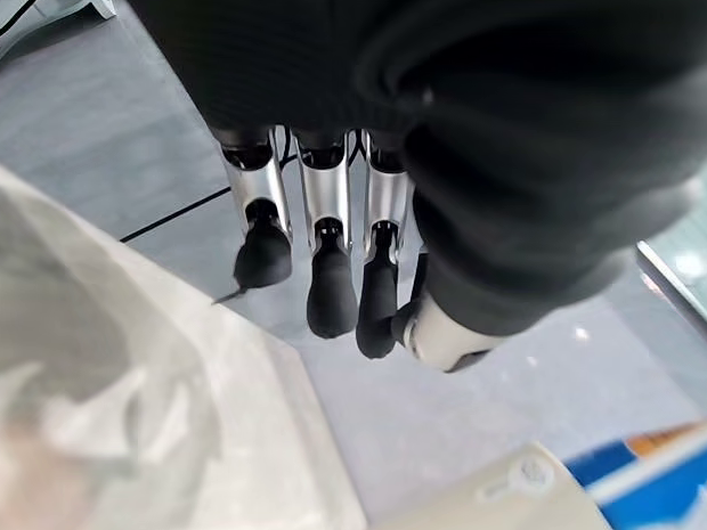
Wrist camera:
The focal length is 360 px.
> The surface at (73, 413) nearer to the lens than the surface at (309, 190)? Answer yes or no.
Yes
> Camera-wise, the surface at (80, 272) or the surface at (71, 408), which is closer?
The surface at (71, 408), I think.
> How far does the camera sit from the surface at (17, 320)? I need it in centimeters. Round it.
Roughly 10 cm.
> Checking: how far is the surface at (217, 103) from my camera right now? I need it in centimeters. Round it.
I'd say 7 cm.
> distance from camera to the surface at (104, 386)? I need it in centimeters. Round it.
12 cm, roughly.
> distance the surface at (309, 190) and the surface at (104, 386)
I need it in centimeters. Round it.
Roughly 10 cm in a straight line.
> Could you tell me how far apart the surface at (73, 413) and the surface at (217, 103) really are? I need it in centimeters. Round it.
They're about 9 cm apart.
